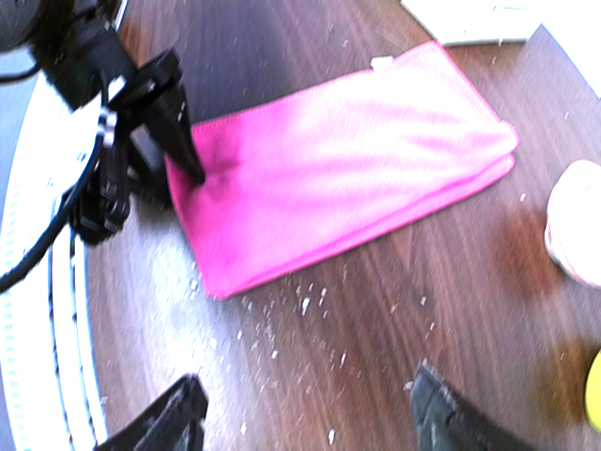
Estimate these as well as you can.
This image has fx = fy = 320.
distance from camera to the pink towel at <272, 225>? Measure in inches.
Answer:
~9.2 inches
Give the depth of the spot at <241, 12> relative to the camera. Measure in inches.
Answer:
~13.5 inches
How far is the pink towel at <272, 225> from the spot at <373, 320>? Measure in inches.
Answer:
~4.1 inches
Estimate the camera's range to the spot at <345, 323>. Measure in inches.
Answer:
~8.9 inches
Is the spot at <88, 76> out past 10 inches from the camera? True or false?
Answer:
False
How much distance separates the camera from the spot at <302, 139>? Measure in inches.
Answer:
~10.3 inches
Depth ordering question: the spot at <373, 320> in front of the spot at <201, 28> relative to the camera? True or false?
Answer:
True
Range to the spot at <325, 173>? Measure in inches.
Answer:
~9.9 inches
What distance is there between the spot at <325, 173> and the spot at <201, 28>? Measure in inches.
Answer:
~10.4 inches
